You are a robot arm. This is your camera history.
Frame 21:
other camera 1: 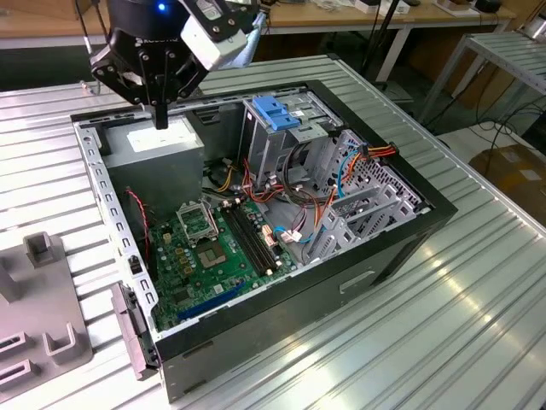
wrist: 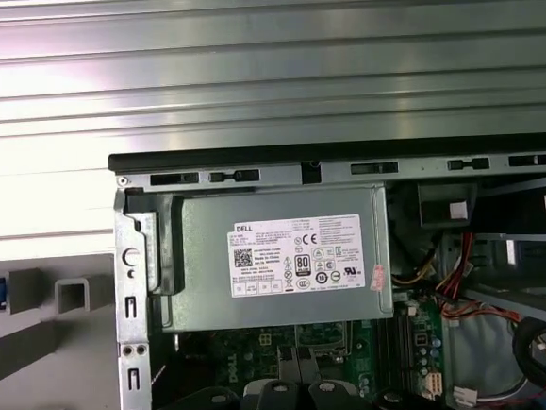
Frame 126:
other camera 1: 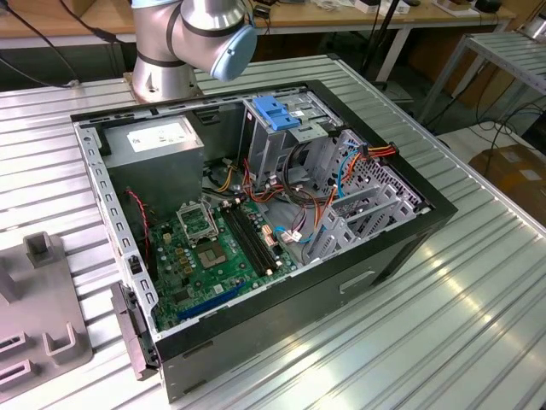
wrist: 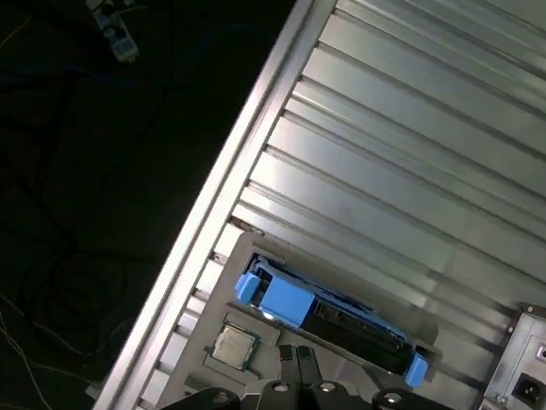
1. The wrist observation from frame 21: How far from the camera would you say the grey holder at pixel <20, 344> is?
30.2cm
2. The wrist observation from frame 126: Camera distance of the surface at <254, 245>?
36.0cm
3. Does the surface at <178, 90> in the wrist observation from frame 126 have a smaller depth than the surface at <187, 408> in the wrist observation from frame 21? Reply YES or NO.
NO
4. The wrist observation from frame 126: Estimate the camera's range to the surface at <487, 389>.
35.5cm
